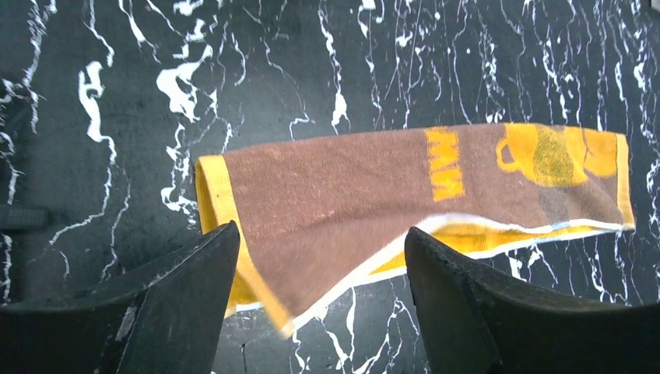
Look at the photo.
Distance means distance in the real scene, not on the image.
The vector from the point at (x=279, y=99) to the point at (x=236, y=314) has a length of 0.164 m.
When the point at (x=279, y=99) and the point at (x=483, y=159) are compared by camera distance, the farther is the point at (x=483, y=159).
From the viewpoint of this photo, the point at (x=482, y=347) is 0.074 m away.
Ranking the point at (x=380, y=185) and the point at (x=236, y=314) by depth, the farther comes out as the point at (x=380, y=185).
